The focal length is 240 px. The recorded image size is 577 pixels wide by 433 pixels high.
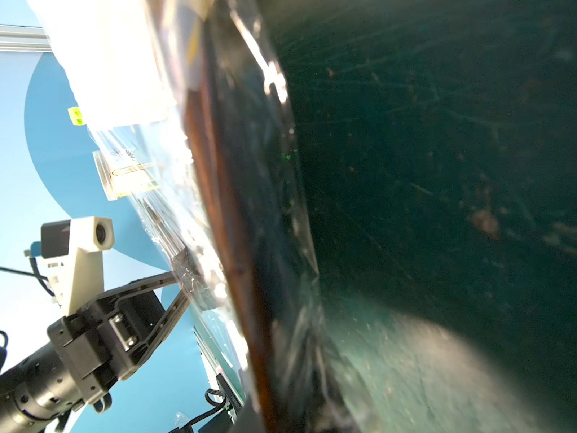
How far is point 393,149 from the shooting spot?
0.073 meters

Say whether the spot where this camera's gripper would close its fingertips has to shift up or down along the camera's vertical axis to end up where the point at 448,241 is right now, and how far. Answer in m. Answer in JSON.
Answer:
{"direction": "up", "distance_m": 0.042}

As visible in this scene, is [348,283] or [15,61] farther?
[15,61]

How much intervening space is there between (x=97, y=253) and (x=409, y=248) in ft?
0.915

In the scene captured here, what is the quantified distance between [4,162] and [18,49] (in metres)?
0.233

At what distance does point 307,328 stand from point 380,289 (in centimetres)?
3.4

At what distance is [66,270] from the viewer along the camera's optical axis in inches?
8.49

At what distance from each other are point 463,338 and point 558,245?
3.8 cm

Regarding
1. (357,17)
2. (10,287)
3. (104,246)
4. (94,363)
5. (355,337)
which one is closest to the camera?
(357,17)

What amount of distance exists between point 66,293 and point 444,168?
0.285m

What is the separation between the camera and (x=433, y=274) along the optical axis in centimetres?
7.7

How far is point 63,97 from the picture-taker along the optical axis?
551 mm

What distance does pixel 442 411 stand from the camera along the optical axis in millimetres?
90

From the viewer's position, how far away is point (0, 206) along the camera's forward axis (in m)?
0.501

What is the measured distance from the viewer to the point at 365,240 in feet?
0.312

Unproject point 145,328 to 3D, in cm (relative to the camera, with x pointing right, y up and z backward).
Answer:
(-13.3, -9.8, -22.8)

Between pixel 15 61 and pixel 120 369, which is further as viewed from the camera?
pixel 15 61

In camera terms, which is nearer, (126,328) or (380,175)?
(380,175)

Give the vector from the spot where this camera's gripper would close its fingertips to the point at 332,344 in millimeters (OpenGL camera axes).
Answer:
(24, -16, -36)

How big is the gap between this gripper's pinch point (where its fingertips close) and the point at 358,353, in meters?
0.042

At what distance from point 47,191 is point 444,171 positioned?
75.0cm

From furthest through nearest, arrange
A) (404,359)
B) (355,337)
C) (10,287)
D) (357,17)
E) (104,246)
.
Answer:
(10,287) → (104,246) → (355,337) → (404,359) → (357,17)

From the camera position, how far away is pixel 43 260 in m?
0.217

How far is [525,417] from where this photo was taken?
0.069 metres

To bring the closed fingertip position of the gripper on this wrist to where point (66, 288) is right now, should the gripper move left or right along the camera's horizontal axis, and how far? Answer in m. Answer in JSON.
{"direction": "left", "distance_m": 0.194}

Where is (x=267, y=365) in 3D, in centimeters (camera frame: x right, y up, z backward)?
(-0.6, -4.1, -7.4)

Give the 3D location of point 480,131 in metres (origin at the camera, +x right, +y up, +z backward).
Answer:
(0.044, 0.018, -0.055)
